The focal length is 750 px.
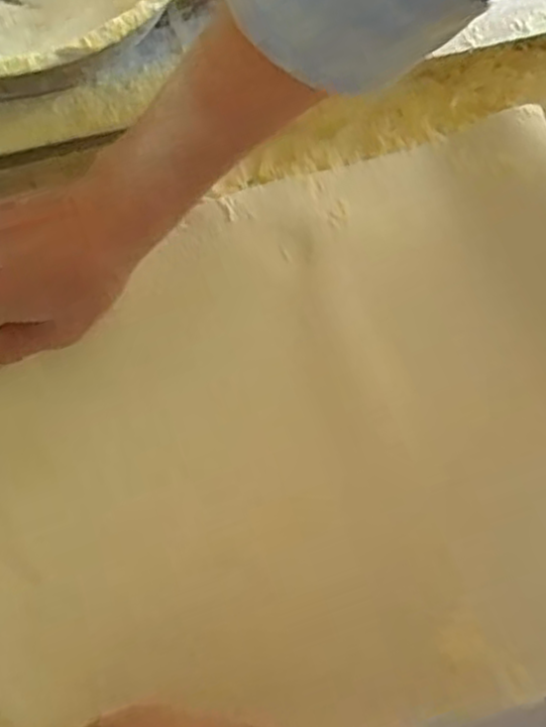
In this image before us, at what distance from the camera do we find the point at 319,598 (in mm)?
396

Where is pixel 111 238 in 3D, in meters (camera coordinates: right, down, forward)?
(-0.075, -0.059, 0.339)

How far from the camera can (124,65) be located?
1.382ft

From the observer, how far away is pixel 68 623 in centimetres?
38.1

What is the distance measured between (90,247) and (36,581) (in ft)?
0.536

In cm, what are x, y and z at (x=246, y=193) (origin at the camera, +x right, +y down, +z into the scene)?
(-1.6, -10.2, 43.4)

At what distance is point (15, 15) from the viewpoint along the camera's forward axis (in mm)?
427

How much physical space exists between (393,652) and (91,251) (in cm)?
22.4

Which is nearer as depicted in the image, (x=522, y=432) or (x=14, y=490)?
(x=14, y=490)

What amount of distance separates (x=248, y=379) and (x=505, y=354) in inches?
5.63

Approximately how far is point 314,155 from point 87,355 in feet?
0.629

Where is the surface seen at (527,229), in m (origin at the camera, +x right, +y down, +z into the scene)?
(0.146, -0.082, 0.449)

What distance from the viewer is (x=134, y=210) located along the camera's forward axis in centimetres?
33.3

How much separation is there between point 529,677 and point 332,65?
0.927ft

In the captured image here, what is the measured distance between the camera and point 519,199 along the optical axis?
44.7 centimetres

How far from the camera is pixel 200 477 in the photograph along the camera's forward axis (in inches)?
16.21

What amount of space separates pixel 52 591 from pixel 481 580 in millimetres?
203

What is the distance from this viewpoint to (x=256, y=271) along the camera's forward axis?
0.427m

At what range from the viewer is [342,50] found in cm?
30.0
